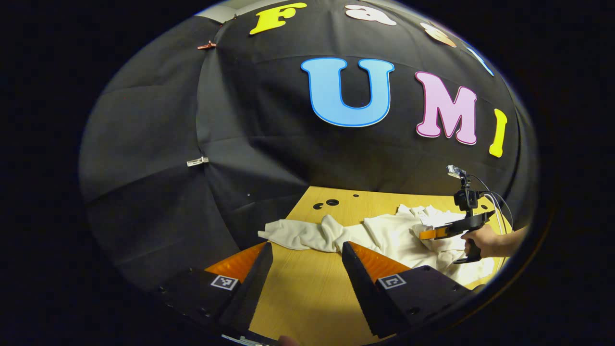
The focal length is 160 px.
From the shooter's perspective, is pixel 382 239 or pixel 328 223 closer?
pixel 382 239

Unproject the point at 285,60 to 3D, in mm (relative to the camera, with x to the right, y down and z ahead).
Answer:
(-83, -508, 431)

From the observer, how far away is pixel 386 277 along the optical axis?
0.067 m

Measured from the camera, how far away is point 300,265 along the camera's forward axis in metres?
0.331

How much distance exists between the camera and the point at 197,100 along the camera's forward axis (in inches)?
17.74

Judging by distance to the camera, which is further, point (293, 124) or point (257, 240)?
point (257, 240)

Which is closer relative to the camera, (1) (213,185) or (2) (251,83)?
(2) (251,83)

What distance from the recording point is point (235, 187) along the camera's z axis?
685 millimetres

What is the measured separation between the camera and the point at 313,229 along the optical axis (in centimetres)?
46.9

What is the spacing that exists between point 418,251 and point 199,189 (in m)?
0.808

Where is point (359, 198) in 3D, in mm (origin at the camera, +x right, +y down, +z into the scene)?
(236, 117, 662)

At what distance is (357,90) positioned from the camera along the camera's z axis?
1.455 ft

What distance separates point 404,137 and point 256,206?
2.563 ft

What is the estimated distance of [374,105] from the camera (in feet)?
1.491

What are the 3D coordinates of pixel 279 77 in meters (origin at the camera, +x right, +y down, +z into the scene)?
(-0.108, -0.436, 0.477)

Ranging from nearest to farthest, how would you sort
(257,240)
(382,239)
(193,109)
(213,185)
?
1. (382,239)
2. (193,109)
3. (213,185)
4. (257,240)

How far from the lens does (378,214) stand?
1.736 feet

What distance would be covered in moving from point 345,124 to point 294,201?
525 millimetres

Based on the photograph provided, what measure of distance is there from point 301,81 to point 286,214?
735mm

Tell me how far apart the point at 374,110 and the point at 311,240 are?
53.2 cm

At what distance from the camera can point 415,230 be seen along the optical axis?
0.360m

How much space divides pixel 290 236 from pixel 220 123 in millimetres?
590

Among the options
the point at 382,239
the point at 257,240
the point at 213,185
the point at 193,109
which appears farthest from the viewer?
the point at 257,240
